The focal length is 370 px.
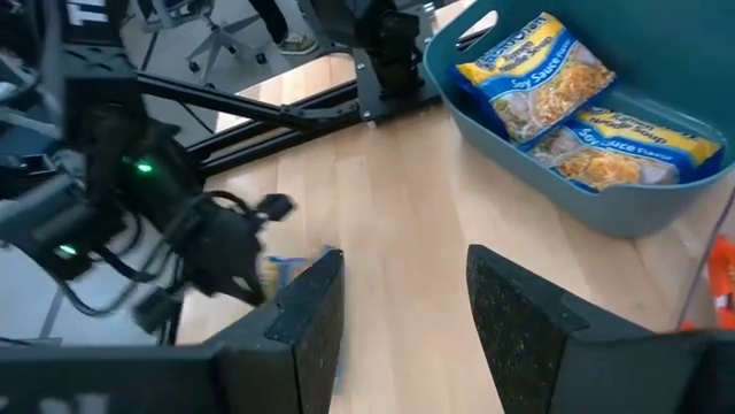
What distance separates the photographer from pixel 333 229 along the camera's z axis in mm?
464

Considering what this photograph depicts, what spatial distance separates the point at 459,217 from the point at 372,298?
128 millimetres

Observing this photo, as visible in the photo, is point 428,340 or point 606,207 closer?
point 606,207

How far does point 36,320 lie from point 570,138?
7.891 feet

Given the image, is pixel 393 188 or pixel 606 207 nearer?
pixel 606 207

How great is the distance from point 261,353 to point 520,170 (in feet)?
1.23

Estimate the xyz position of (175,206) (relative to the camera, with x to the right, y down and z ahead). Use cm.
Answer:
(-16.6, -0.1, 32.4)

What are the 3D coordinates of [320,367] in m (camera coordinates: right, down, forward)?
(-0.009, 0.033, 0.077)

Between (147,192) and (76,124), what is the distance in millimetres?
71

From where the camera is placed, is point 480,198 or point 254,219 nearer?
point 254,219

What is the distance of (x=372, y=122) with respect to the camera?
0.53 m

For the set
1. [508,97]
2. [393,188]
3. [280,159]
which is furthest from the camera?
[280,159]

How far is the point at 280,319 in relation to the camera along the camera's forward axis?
66mm

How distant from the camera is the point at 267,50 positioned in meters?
2.59

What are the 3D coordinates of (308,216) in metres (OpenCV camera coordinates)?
(-0.075, 0.012, 0.490)

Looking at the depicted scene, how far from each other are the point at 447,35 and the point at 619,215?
0.827 ft

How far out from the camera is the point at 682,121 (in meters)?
0.37

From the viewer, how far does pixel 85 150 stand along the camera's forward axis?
10.93 inches

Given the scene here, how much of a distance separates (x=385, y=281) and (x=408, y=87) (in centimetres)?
26.9

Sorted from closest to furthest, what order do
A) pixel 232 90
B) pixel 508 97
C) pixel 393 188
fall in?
pixel 508 97
pixel 393 188
pixel 232 90

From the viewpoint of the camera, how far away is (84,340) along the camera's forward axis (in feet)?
5.32

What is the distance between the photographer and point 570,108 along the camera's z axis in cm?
36.9

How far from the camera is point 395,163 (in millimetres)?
482
